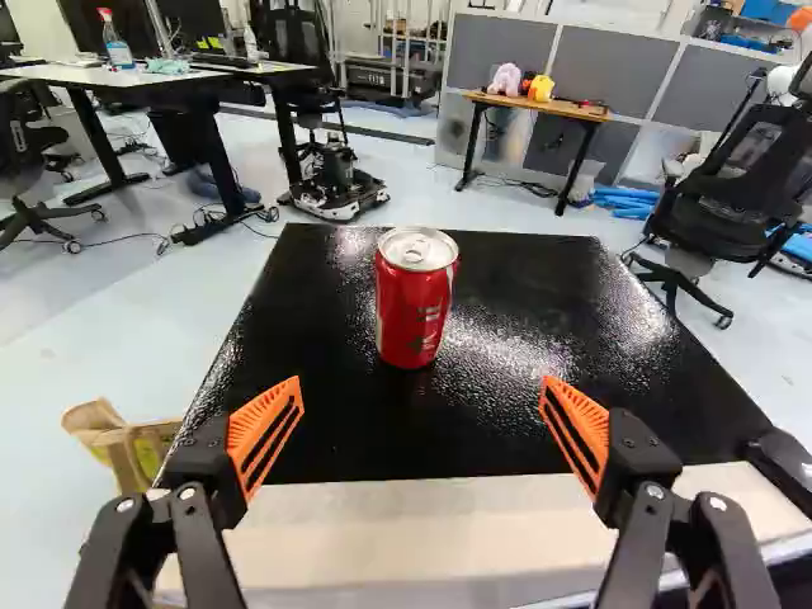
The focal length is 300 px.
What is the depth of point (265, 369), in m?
0.247
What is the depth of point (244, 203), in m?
1.941
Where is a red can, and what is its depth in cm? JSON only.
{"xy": [416, 297], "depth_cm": 20.9}
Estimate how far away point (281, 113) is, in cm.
190.2
